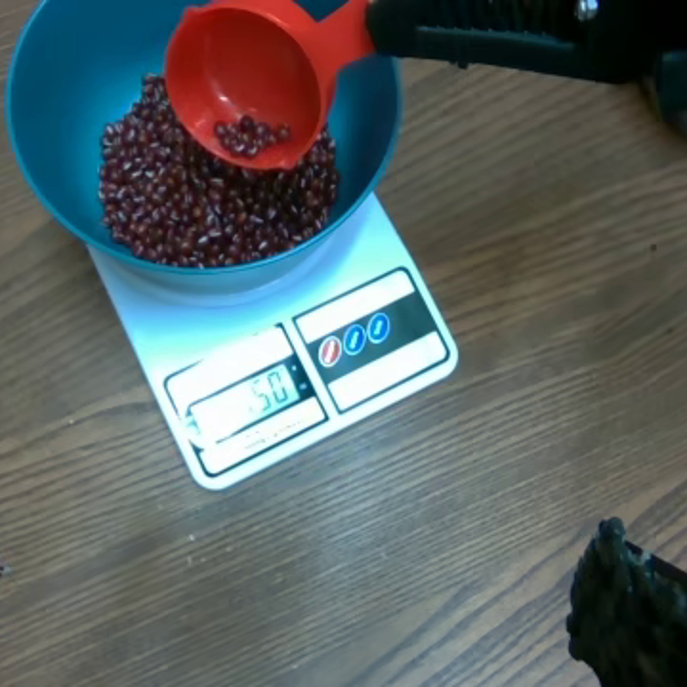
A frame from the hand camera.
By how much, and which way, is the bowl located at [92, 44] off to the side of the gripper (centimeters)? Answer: Left: 9.6 centimeters.
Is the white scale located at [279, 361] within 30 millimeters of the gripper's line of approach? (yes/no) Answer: No.
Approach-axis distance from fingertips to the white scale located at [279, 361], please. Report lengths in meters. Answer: 0.211 meters.
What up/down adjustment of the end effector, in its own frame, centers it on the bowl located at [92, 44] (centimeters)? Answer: Up: 7.1 centimeters.
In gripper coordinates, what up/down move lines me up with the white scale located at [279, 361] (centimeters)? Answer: Down: 7.6 centimeters.
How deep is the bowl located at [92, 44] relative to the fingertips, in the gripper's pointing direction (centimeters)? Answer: 25.8 centimeters.
